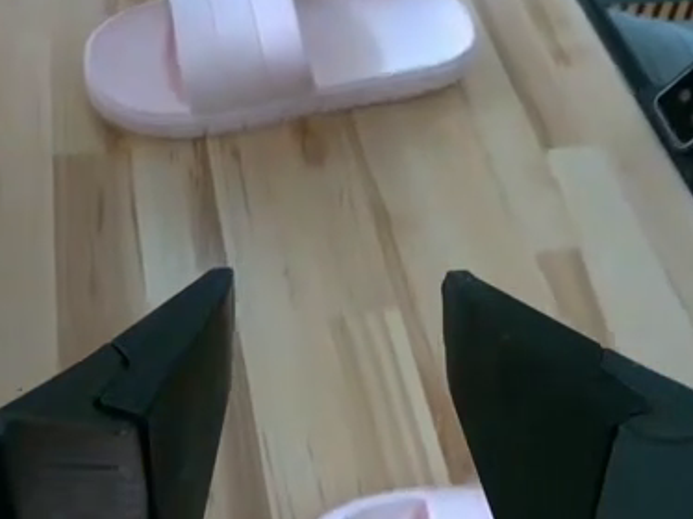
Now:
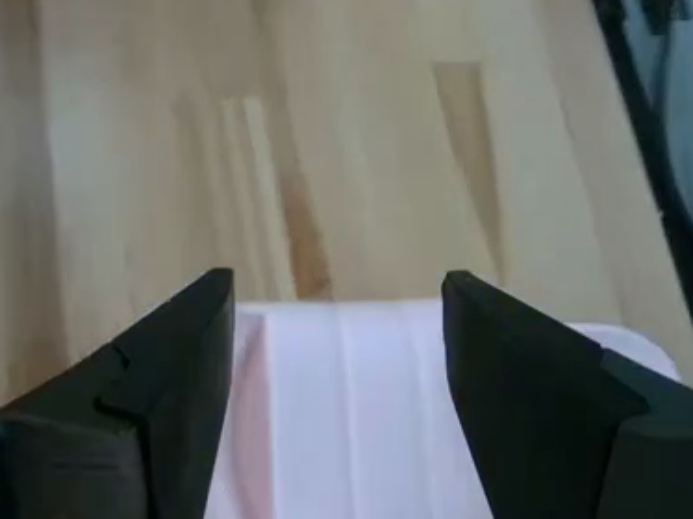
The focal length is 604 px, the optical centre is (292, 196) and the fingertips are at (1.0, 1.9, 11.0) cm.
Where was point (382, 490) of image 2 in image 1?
out of view
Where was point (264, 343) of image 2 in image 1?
out of view
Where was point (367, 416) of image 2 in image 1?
out of view
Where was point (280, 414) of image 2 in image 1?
out of view
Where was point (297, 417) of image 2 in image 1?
out of view
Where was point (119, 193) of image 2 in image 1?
[297, 400]
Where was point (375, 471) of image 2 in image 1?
out of view
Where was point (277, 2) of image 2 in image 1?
[398, 226]
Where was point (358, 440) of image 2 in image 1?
out of view
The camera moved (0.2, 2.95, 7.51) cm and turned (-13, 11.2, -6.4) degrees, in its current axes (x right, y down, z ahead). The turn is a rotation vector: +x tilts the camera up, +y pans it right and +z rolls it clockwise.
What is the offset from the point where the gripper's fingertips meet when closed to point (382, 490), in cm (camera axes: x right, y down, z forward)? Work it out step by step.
In image 1: out of view, so can't triangulate
Estimated depth ≈ 18.2 cm
Right of the camera = (x − centre x) × depth / focal length = (382 − 292) × 18.2 / 604 = 2.7 cm
Down from the camera = (y − centre y) × depth / focal length = (490 − 196) × 18.2 / 604 = 8.9 cm
Offset = (right, down, depth) − fingertips = (2.7, 8.9, 18.2) − (1.0, 1.9, 11.0) = (1.7, 7.0, 7.2) cm
Between the fingers? no
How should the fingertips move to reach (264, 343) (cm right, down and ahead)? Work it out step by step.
In image 1: out of view, so can't triangulate
Estimated depth ≈ 19.8 cm
Right of the camera = (x − centre x) × depth / focal length = (264 − 292) × 19.8 / 604 = -0.9 cm
Down from the camera = (y − centre y) × depth / focal length = (343 − 196) × 19.8 / 604 = 4.8 cm
Offset = (right, down, depth) − fingertips = (-0.9, 4.8, 19.8) − (1.0, 1.9, 11.0) = (-1.9, 2.9, 8.8) cm
Between the fingers? no
